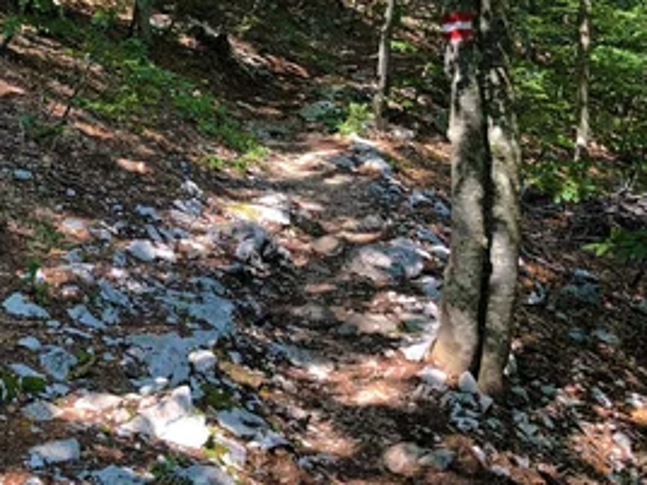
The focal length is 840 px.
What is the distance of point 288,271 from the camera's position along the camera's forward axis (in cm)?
967

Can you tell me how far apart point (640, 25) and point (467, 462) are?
13.3 m

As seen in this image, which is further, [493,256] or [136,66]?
[136,66]

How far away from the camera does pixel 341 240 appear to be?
10771 millimetres

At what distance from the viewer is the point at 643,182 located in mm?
17786

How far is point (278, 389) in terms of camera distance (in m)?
7.09

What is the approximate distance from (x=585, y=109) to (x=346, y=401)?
1112 centimetres

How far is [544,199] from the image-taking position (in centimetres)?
1524

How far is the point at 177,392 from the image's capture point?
230 inches

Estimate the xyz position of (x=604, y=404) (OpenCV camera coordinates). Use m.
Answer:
(2.61, 1.50, 8.83)

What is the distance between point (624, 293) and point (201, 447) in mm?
7749

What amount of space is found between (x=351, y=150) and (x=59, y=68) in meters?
5.03

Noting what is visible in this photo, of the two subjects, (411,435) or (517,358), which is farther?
(517,358)

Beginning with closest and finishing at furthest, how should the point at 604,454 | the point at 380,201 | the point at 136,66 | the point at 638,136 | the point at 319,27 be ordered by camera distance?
the point at 604,454, the point at 136,66, the point at 380,201, the point at 638,136, the point at 319,27

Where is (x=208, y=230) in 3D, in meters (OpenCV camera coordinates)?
(-1.32, -0.14, 9.62)

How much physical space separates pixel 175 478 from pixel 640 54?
15308 millimetres

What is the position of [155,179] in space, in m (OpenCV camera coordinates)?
(-2.09, -0.77, 10.29)

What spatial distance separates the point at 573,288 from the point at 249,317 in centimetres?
498

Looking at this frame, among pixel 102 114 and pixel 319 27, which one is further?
pixel 319 27

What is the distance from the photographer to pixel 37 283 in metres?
6.61

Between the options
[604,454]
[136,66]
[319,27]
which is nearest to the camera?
[604,454]

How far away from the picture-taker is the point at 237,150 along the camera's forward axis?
43.9 feet

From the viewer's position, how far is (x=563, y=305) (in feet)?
35.6
